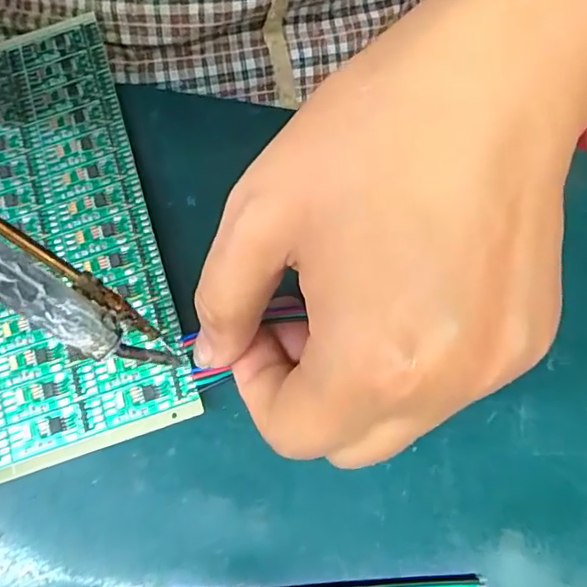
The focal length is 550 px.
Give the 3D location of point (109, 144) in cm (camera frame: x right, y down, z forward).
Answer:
(-6.9, -5.6, 20.5)

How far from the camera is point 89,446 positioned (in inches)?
7.28

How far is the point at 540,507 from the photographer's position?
0.18 metres

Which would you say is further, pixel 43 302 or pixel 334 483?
pixel 334 483

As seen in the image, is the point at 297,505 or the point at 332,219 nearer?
the point at 332,219

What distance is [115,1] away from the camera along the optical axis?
22.0 centimetres

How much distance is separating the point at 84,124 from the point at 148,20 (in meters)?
0.06

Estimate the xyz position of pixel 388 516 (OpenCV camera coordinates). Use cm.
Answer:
(3.0, 7.1, 18.2)

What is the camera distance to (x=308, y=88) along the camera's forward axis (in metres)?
0.26

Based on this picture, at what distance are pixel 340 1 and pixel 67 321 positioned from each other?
19.4 centimetres

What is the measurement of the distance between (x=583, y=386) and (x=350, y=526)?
3.62 inches

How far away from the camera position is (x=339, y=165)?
0.12 m

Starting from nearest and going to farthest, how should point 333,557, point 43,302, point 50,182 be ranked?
point 43,302
point 333,557
point 50,182

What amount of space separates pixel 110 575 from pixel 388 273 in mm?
134

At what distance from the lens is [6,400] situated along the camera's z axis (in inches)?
7.41

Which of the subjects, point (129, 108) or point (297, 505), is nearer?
point (297, 505)

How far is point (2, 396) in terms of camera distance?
0.619 feet

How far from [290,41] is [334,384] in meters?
0.19

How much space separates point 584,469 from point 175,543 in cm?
13.4

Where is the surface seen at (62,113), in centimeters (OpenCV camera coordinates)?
(-8.9, -7.0, 21.0)

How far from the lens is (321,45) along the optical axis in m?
0.25

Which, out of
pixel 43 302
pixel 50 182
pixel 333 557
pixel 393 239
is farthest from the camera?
pixel 50 182

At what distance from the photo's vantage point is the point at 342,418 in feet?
0.43
